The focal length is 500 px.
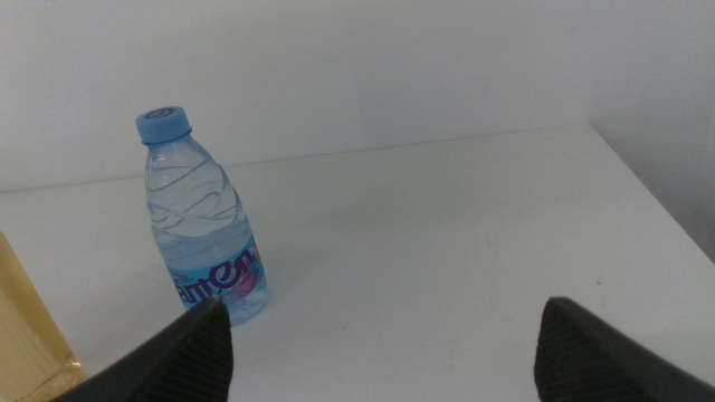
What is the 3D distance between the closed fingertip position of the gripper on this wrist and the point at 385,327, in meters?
0.24

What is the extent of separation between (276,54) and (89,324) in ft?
1.13

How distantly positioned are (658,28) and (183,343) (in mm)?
621

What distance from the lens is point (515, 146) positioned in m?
0.59

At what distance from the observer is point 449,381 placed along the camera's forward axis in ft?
1.01

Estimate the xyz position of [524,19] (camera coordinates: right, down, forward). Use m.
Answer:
(0.189, -0.200, 0.550)

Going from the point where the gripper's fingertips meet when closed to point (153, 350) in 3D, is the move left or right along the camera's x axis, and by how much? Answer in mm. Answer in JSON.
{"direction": "left", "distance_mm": 42}

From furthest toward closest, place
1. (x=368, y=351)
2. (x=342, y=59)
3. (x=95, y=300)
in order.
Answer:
(x=342, y=59) > (x=95, y=300) > (x=368, y=351)

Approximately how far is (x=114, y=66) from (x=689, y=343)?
619 mm

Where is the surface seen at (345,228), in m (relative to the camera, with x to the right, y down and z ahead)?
(-0.004, 0.024, 0.485)

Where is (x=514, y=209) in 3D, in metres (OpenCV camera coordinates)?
(0.153, 0.005, 0.470)

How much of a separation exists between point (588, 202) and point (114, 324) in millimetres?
422

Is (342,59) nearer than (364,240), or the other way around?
(364,240)

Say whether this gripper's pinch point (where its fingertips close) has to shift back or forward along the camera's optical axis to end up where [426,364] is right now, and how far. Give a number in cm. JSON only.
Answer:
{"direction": "forward", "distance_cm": 20.3}

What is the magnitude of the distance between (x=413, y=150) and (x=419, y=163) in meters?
0.04

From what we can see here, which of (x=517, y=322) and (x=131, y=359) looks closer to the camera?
(x=131, y=359)

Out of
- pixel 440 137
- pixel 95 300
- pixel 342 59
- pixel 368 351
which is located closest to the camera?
pixel 368 351

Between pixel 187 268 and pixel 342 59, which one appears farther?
pixel 342 59

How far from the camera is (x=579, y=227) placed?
42.9cm

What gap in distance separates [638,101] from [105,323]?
0.61m

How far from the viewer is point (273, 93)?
0.61 m

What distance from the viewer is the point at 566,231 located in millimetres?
427

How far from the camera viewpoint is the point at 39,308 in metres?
0.33

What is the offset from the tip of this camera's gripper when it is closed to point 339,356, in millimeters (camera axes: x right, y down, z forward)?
(-15, 71, 220)

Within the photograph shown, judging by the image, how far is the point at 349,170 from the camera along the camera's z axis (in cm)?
60.3

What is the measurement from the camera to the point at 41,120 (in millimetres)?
643

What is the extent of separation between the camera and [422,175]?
1.842 feet
